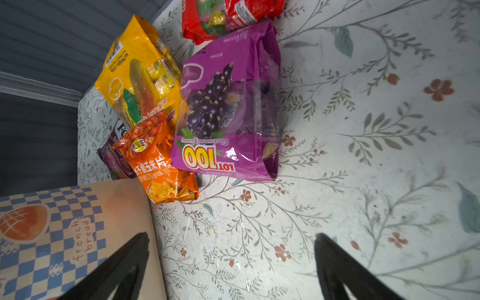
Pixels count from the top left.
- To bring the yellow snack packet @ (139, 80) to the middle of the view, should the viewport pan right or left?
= left
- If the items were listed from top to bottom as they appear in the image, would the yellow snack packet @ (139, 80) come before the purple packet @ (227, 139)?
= yes
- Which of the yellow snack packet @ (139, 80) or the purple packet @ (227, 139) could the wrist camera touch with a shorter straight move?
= the purple packet
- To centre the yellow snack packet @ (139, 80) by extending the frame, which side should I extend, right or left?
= left
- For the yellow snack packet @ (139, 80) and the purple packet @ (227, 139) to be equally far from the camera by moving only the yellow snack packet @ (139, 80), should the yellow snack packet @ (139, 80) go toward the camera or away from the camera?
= toward the camera
